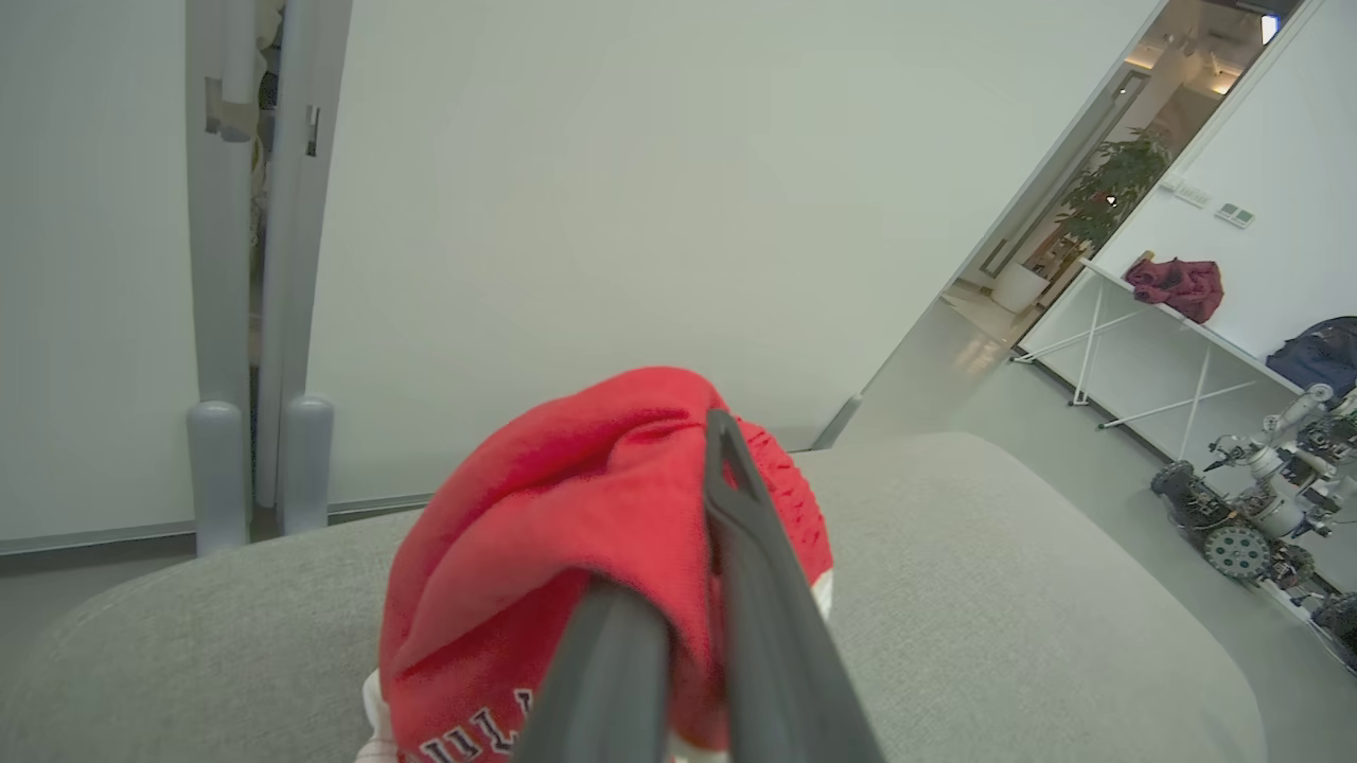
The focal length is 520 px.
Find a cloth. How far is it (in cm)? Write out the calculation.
Pixel: (1175, 282)
Edge pixels: (1134, 265), (1222, 298)
Span in the image = √((1222 - 1134)² + (298 - 265)²) = 94 px
Actual span ≈ 45.0 cm
Distance = focal length · actual span / span in the image = 520 · 45.0 / 94 = 248.9 cm
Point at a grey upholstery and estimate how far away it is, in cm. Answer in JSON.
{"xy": [1029, 655], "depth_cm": 44.0}
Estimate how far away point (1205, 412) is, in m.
2.750
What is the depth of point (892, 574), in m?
0.445
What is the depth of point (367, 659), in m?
0.238
